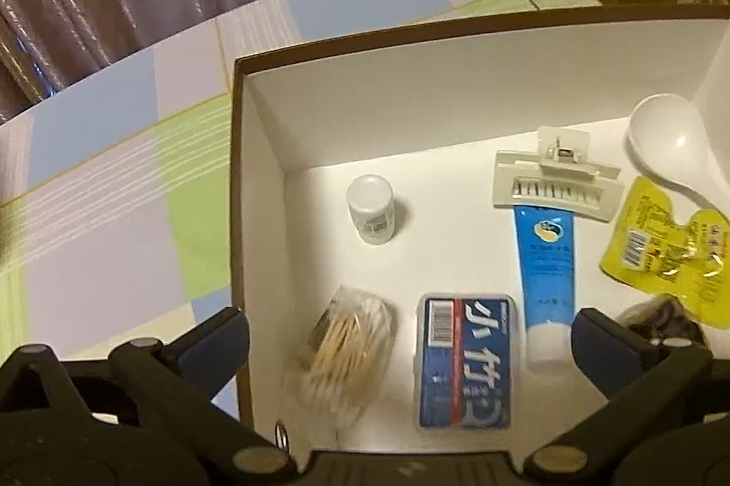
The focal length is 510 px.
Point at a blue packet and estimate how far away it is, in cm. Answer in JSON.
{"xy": [465, 371], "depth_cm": 26.3}
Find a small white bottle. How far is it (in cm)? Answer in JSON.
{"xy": [373, 209], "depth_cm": 30.1}
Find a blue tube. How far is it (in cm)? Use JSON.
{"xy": [544, 268], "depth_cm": 30.7}
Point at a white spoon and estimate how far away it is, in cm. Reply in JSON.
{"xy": [674, 144], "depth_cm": 35.6}
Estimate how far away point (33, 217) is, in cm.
35.8
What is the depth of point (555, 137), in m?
0.33
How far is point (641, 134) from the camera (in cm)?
35.1
